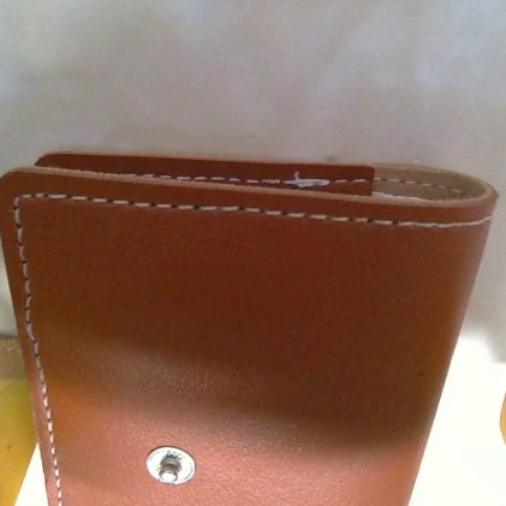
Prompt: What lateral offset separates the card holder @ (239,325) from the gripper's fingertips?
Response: 0.5 centimetres left

